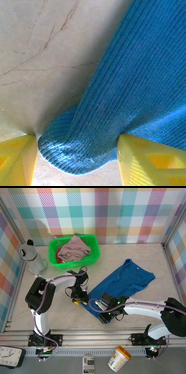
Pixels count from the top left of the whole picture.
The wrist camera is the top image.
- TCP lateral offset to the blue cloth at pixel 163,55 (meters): right 0.03
